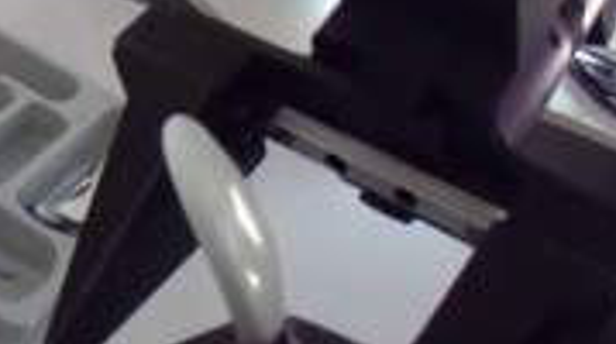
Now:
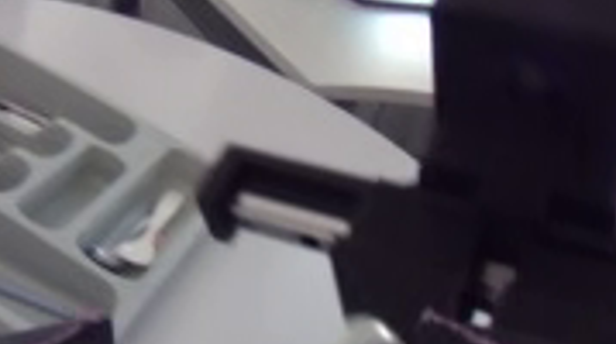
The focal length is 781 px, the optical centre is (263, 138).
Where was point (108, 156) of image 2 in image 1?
[49, 113]
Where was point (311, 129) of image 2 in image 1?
hidden
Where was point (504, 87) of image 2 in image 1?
moved
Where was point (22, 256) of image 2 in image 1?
out of view
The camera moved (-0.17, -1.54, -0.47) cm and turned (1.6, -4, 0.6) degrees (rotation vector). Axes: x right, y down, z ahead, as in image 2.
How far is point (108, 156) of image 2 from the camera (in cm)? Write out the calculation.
Same point in image 1: (49, 113)
Lens distortion: small
Corrected for the turn = (49, 113) rotated by (-1.6, 4, -0.6) degrees = (107, 137)
Shift in y = 137 − 156 = -19 px
Pixels from centre = 137 − 138 = -1 px
Depth = (focal length × move down − pixels from centre × move ahead) ÷ shift = (781 × (-1.54) − (-1) × (-0.47)) ÷ (-19) = (-1202.74 − 0.47) ÷ (-19) = -1203.21 ÷ (-19) = 63.3 cm
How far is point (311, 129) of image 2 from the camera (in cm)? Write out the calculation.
Same point in image 1: hidden, so can't triangulate
Depth ≈ 89.0 cm
